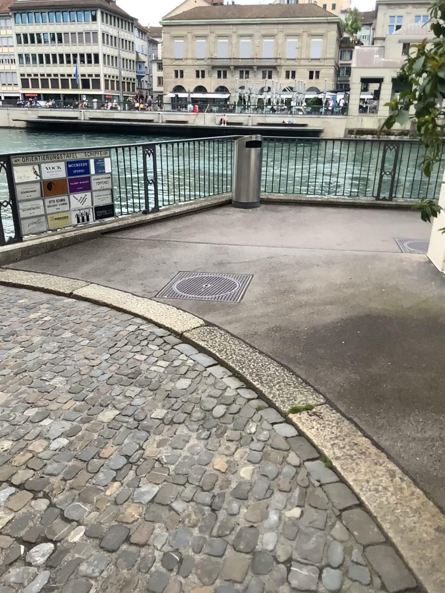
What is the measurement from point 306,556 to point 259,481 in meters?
0.44

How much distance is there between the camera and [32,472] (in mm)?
2305

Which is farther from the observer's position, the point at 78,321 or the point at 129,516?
the point at 78,321

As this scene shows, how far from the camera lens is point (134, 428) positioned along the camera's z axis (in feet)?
8.71

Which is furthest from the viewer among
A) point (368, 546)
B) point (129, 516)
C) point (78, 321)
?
point (78, 321)

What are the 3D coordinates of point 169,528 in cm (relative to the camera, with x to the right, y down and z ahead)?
(-21, 96, 198)

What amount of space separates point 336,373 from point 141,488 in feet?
4.95

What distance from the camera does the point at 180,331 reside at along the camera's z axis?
12.8ft

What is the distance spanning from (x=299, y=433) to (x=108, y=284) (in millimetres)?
2866

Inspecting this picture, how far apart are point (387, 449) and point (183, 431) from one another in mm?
1050

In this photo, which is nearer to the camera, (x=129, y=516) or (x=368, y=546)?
(x=368, y=546)

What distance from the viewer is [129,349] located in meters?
3.61

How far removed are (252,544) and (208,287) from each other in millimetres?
3000

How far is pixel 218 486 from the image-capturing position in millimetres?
2221

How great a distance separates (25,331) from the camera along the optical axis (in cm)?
391

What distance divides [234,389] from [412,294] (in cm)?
222

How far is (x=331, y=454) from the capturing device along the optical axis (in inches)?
95.7

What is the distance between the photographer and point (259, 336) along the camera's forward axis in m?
3.73

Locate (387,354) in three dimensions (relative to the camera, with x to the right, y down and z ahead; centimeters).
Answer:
(114, 44, 338)

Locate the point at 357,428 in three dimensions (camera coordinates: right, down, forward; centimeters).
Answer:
(72, 74, 263)

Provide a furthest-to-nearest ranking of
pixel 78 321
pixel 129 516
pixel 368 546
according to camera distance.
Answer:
pixel 78 321, pixel 129 516, pixel 368 546

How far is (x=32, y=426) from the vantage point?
2.66 meters
